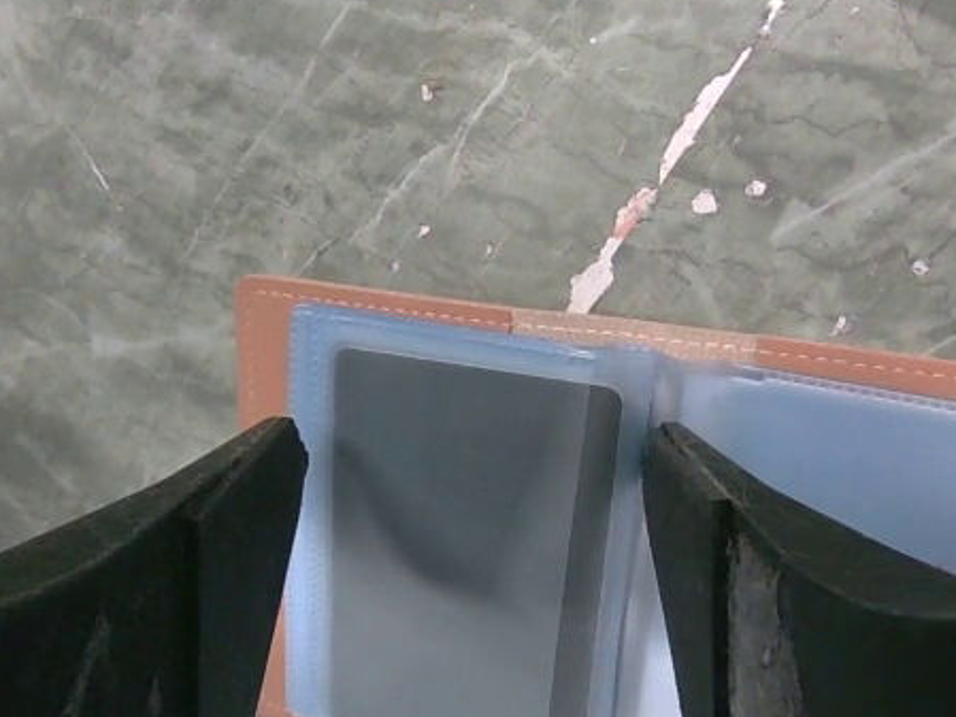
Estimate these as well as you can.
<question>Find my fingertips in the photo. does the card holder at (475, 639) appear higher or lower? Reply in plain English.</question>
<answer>The card holder at (475, 639) is lower in the photo.</answer>
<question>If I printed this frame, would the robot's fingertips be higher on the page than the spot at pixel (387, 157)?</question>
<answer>No.</answer>
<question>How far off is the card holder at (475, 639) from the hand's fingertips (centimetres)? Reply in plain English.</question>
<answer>Right now, the card holder at (475, 639) is 4.5 cm from the gripper tips.</answer>
